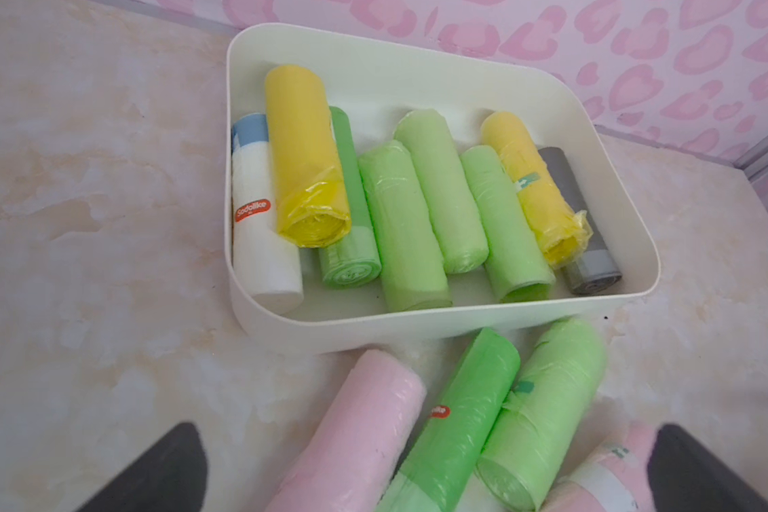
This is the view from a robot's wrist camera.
The depth of the pink roll seen at (323,481) is 249 millimeters.
In my own camera frame, to point at the pink roll seen at (323,481) I have to go down.
The TCP must translate sideways to align with the pink roll seen at (323,481), by 56 millimeters to the left.
Only counting the approach direction, the storage box seen at (425,329) is forward of the fingertip plane by 181 millimeters.
